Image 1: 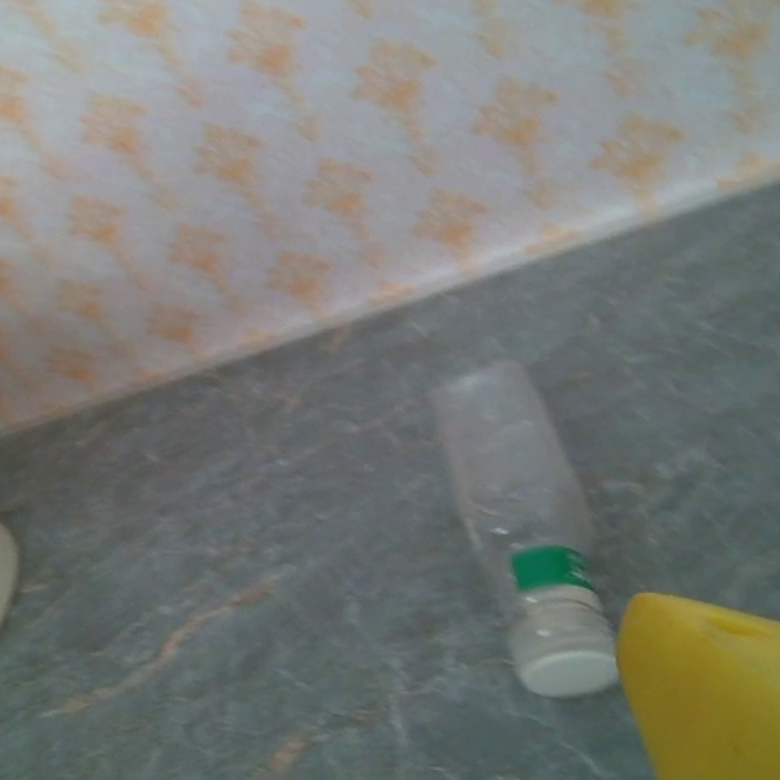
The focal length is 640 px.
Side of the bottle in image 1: right.
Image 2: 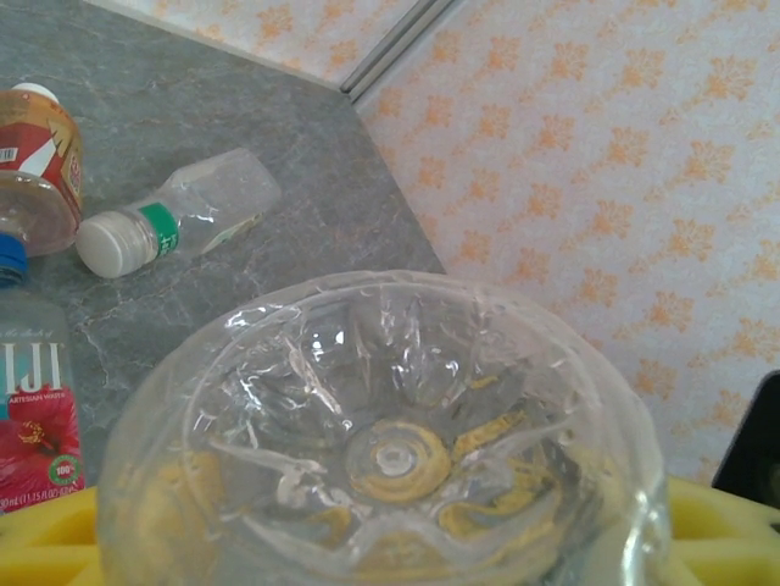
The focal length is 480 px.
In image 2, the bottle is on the left.
